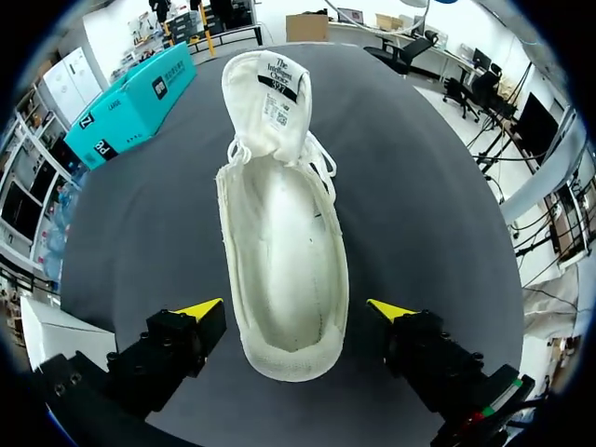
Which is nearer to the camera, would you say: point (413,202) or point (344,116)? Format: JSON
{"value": "point (413,202)"}
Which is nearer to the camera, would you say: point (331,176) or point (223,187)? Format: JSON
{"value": "point (223,187)"}
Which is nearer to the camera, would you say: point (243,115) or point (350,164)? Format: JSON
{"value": "point (243,115)"}
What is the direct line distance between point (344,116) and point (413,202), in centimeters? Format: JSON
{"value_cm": 19.2}
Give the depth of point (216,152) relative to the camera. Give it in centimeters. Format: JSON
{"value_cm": 27.5}
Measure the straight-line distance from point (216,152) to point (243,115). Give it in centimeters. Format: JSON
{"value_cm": 17.9}
